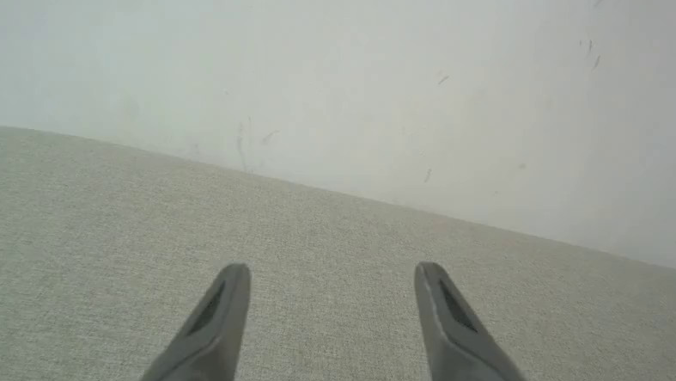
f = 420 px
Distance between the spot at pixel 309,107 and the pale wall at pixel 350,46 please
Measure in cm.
9.3
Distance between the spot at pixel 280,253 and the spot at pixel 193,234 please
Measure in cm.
6.6
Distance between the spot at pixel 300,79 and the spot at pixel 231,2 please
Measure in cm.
11.6
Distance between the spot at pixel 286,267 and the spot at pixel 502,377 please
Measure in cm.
24.7
